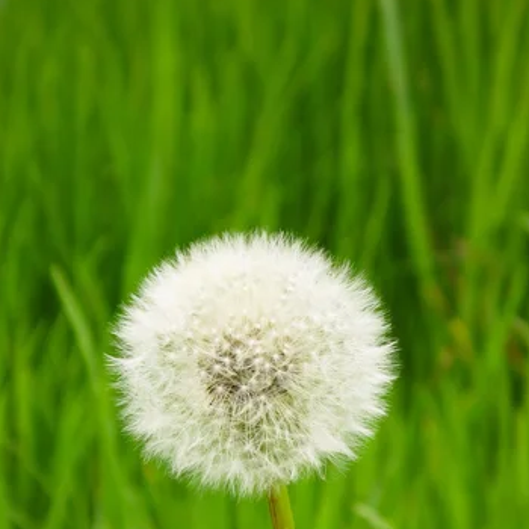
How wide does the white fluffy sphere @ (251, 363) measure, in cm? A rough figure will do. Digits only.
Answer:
4
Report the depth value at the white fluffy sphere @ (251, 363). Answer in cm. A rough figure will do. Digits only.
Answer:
32
